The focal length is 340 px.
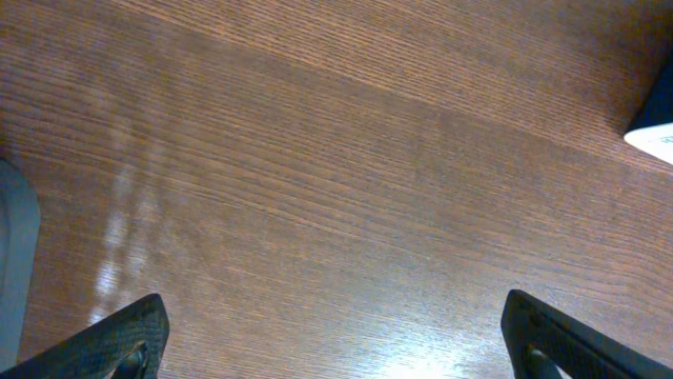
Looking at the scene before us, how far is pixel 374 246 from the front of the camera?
9.79 inches

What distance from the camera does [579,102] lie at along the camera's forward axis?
0.242m

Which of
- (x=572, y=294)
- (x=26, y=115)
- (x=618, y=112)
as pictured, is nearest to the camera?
(x=26, y=115)

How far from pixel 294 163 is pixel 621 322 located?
29.1 centimetres

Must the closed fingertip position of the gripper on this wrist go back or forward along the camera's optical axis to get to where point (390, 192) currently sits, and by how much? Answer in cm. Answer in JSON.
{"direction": "forward", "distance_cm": 14.8}

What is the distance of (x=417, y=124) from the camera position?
0.237 meters

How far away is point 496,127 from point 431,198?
0.068 m

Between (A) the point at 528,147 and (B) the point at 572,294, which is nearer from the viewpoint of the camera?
(A) the point at 528,147

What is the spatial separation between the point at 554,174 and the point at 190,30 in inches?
10.69

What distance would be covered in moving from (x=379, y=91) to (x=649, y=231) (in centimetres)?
23.8

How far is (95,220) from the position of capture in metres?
0.231

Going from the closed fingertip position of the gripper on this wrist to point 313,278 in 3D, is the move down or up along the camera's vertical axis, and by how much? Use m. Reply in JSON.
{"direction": "down", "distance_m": 0.030}

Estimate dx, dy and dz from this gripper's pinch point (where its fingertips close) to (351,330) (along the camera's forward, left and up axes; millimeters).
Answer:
(162, -12, -72)

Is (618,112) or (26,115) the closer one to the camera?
(26,115)

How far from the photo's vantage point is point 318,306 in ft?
0.830

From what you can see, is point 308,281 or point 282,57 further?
point 308,281

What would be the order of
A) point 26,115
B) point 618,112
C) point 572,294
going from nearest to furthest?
point 26,115
point 618,112
point 572,294

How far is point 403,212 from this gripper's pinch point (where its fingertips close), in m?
0.159

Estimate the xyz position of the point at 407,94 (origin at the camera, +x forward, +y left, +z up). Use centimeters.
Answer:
(23.3, -4.8, 6.6)

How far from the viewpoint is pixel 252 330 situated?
0.252 meters

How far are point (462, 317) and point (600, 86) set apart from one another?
7.73 inches

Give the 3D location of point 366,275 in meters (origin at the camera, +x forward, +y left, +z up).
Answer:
(0.252, -0.021, -0.062)

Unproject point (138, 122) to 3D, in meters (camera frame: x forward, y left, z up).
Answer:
(0.224, 0.131, 0.045)

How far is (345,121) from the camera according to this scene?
233mm

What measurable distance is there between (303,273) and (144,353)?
0.166 metres

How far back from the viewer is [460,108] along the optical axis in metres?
0.237

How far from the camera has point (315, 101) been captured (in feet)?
0.753
